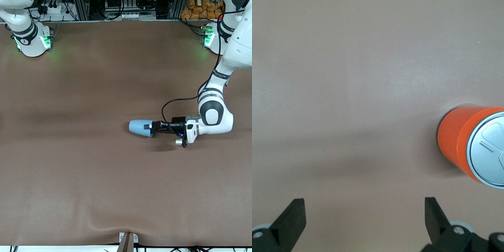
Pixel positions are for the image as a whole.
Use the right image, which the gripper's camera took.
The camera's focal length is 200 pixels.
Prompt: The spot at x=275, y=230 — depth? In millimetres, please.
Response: 120 millimeters.

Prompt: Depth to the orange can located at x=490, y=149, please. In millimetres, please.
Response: 418 millimeters.

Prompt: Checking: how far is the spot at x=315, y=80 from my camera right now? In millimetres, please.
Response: 605 millimeters.

